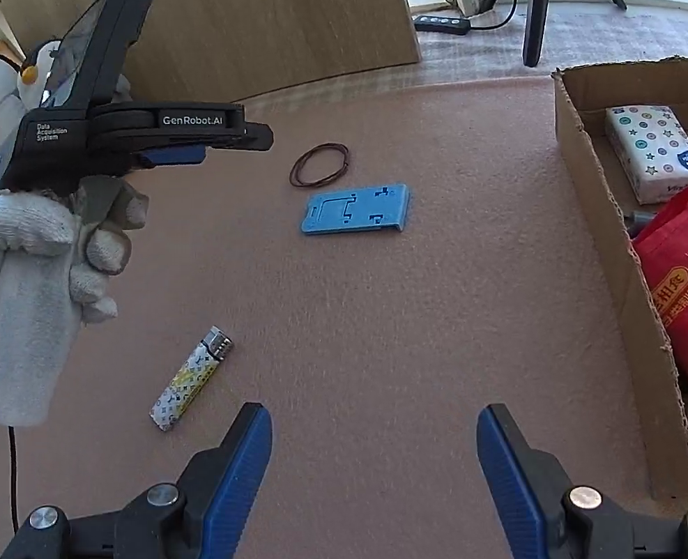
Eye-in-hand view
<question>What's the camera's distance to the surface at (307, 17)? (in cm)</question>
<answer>38.4 centimetres</answer>
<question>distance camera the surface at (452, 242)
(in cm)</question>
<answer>27.0 centimetres</answer>
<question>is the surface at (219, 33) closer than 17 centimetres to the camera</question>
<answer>No</answer>
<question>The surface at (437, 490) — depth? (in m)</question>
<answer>0.197 metres</answer>
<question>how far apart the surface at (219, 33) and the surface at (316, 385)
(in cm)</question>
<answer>39.7 centimetres</answer>
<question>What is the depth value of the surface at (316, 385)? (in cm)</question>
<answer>25.4 centimetres</answer>
